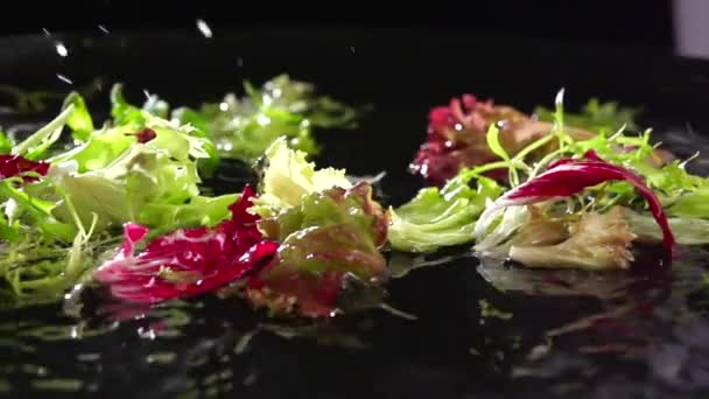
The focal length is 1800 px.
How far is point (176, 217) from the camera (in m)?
0.748
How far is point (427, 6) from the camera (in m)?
1.312
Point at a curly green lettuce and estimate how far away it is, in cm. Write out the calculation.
Pixel: (268, 117)
Endpoints: (173, 117), (355, 110)
Size in the image = sqrt((355 - 173)^2 + (117 - 110)^2) = 182 px
Actual size: about 10.0 cm
Depth = focal length * actual size / size in the image = 1800 * 10.0 / 182 = 98.9 cm
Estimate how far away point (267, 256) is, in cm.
69.7
